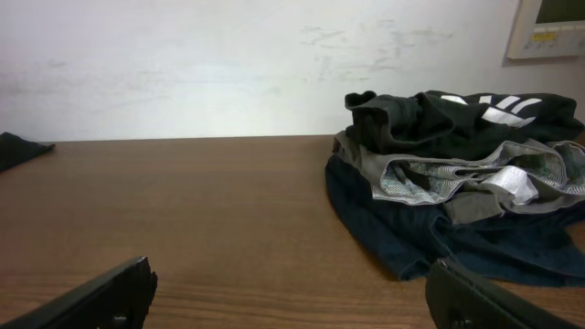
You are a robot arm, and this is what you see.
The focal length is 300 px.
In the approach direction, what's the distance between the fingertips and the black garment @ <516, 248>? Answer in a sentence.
It's 158 mm.
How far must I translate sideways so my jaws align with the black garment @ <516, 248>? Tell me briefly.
Should be 222 mm right.
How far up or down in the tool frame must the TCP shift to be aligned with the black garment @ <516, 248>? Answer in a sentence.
Move the gripper 124 mm down.
